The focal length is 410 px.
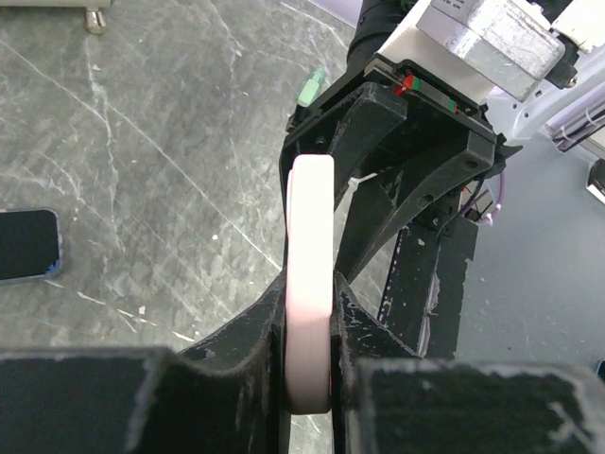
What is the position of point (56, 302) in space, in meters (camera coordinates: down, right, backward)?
(0.073, -0.238, -0.411)

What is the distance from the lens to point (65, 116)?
491 millimetres

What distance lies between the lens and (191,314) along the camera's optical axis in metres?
0.45

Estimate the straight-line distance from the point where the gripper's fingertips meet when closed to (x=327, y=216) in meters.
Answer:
0.04

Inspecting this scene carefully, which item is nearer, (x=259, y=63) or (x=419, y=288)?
(x=419, y=288)

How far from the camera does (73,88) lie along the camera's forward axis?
0.51 meters

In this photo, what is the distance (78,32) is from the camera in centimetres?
54.3

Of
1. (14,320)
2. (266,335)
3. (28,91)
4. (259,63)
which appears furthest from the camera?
(259,63)

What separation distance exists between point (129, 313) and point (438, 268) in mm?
397

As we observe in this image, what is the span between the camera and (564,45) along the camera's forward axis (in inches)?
5.47

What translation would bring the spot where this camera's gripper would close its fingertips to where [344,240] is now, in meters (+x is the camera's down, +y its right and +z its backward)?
(-0.010, 0.023, -0.114)

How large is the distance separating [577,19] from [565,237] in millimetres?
678

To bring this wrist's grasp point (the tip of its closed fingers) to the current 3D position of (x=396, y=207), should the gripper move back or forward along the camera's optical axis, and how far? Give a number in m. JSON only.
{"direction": "forward", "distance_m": 0.077}

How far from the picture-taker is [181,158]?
1.697 ft

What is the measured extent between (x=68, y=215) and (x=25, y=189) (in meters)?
0.05

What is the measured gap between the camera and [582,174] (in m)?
0.79

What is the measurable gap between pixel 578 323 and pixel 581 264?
0.387ft

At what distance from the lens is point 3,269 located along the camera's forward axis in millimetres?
400

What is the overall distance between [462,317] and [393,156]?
0.40 m

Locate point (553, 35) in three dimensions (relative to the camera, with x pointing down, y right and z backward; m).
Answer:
(-0.068, 0.089, -0.138)

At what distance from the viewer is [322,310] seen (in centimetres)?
10.1

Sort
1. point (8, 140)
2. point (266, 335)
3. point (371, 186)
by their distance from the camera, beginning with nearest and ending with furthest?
1. point (266, 335)
2. point (371, 186)
3. point (8, 140)

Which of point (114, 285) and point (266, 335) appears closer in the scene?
point (266, 335)

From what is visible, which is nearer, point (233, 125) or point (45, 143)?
point (45, 143)

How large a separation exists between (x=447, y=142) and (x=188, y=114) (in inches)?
16.49

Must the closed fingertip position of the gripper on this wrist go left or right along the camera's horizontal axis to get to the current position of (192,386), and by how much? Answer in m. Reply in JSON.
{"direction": "left", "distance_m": 0.016}

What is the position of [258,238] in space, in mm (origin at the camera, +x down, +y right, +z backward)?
(15, -52, -505)
